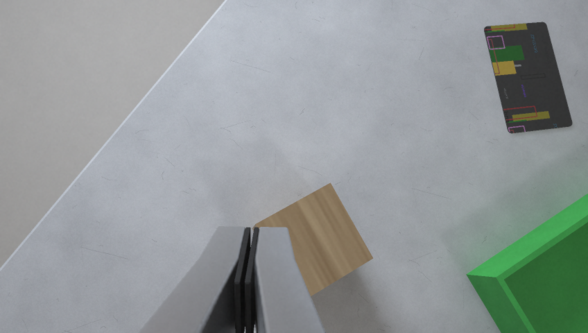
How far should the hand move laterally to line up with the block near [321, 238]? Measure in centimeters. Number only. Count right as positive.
2.9
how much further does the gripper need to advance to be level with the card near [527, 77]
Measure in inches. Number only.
8.7
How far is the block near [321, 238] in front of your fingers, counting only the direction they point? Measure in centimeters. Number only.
10.1
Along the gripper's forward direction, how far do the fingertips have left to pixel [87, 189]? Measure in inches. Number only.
5.6
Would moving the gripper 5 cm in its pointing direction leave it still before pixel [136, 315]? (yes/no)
yes
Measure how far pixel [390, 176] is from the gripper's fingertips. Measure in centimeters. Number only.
19.2
